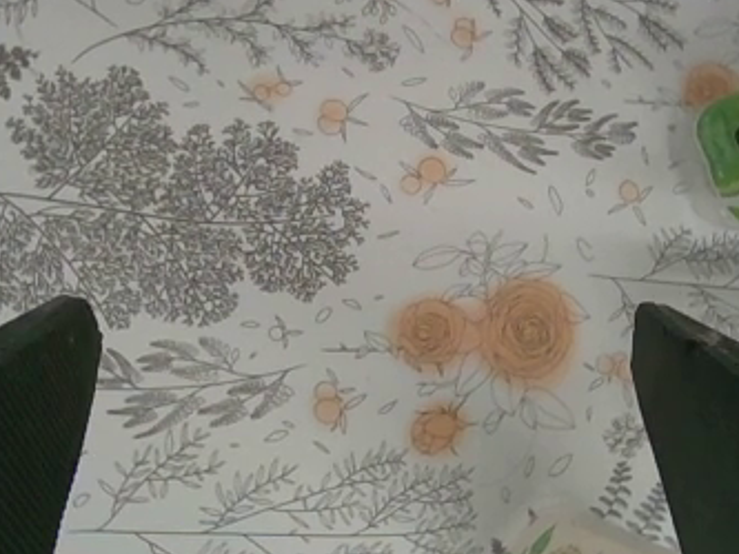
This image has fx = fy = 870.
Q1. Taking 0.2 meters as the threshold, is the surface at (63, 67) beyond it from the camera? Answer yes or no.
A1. Yes.

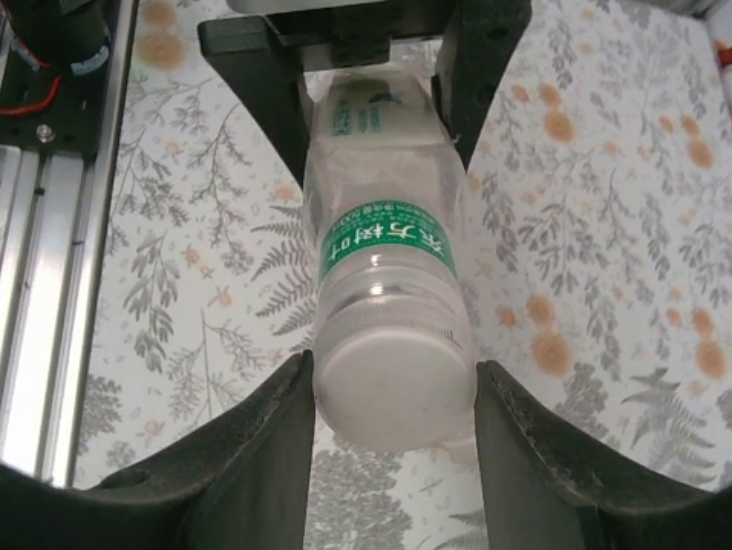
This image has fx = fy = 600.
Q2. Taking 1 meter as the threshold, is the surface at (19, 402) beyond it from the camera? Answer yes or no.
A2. No.

